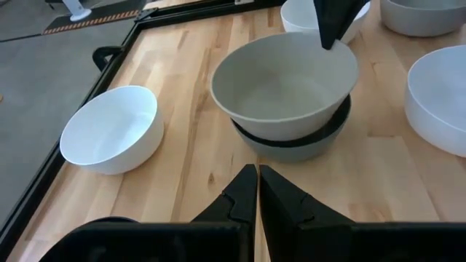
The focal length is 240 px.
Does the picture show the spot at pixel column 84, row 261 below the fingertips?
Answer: Yes.
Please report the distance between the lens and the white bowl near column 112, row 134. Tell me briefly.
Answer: 422 millimetres from the camera.
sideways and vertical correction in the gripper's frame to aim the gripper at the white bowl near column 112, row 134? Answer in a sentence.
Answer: Move the gripper 232 millimetres to the left and 90 millimetres down.
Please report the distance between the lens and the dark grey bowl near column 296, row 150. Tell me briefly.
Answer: 279 millimetres from the camera.
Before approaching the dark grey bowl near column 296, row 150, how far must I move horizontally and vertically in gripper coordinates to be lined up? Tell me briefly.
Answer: You'd move 62 millimetres to the right and 59 millimetres down.
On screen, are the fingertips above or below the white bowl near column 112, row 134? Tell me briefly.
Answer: In the photo, the fingertips are below the white bowl near column 112, row 134.
